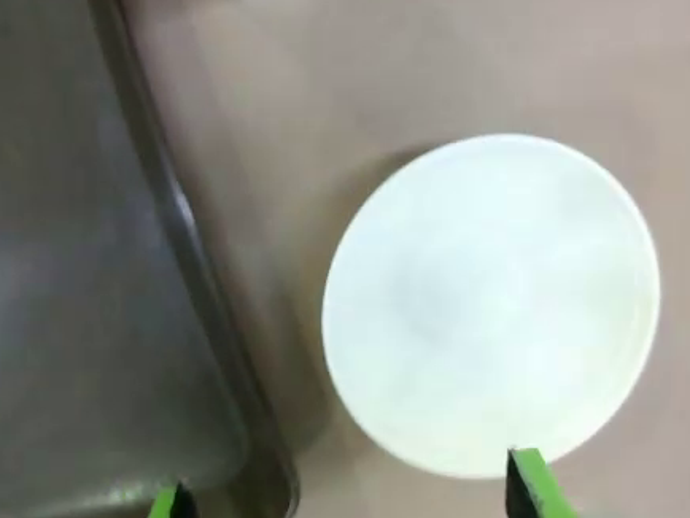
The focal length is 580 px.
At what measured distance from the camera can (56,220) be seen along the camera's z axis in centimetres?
19.6

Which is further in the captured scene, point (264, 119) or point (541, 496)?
point (264, 119)

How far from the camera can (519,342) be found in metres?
0.218

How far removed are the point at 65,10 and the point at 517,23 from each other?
17.5 cm

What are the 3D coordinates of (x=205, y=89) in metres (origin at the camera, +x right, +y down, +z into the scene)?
(-0.050, -0.062, 0.201)

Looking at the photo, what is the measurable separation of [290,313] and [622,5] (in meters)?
0.196

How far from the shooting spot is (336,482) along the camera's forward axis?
0.814ft

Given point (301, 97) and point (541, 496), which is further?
point (301, 97)

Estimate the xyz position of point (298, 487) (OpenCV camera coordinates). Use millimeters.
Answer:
(-20, 102, 244)

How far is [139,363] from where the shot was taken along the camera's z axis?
215 mm

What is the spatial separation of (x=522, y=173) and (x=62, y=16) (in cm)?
17.9

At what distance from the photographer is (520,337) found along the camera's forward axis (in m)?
0.218

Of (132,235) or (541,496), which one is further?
(132,235)

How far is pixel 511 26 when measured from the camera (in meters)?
0.213

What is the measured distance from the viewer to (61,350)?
207mm

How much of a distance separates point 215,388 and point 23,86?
0.458 ft

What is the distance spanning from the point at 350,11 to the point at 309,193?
0.071 meters

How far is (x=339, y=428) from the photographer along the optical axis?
241 mm

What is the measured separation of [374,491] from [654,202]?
0.613 ft

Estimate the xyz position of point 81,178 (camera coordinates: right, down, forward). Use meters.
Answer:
(-0.097, -0.030, 0.196)

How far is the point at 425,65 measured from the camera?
21.1 cm
